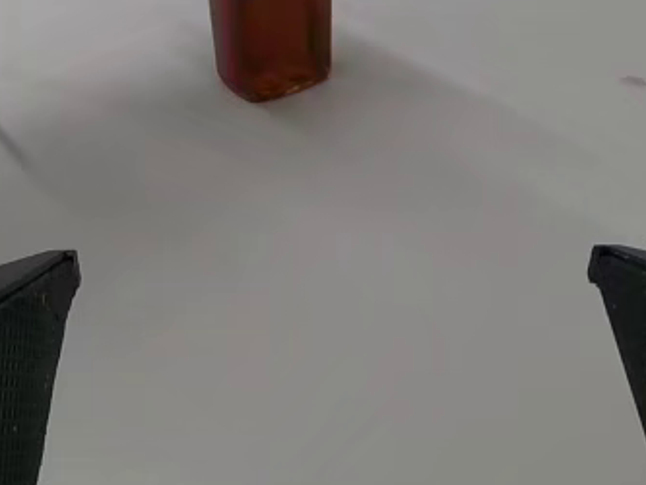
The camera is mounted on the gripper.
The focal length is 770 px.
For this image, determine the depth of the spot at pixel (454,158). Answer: around 0.335 m
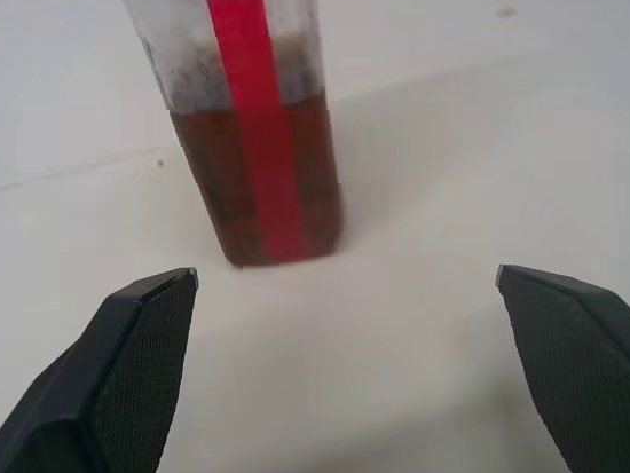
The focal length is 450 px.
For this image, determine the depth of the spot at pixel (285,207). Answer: around 0.142 m
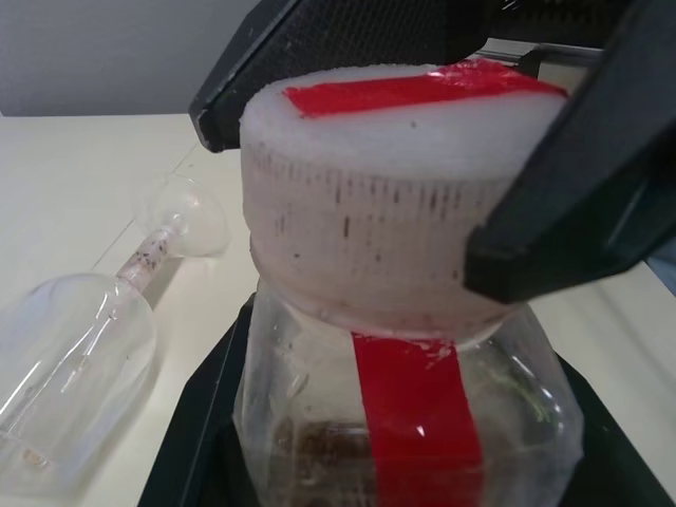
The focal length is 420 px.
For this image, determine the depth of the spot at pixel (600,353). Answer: around 0.240 m
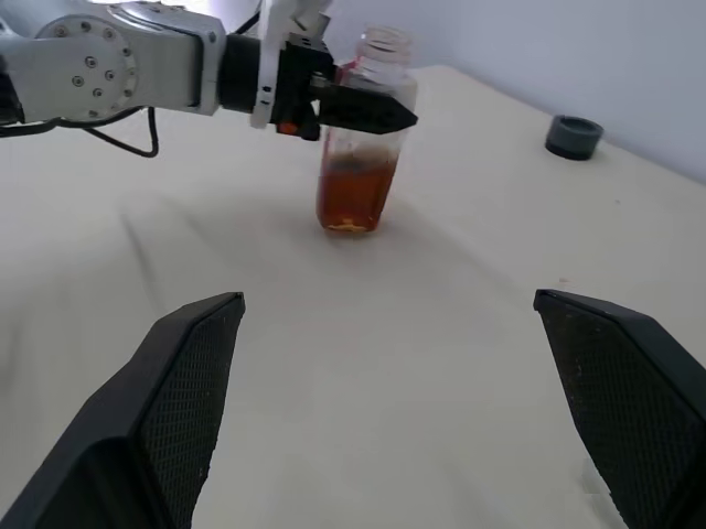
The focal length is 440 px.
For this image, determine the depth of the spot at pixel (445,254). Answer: around 0.368 m
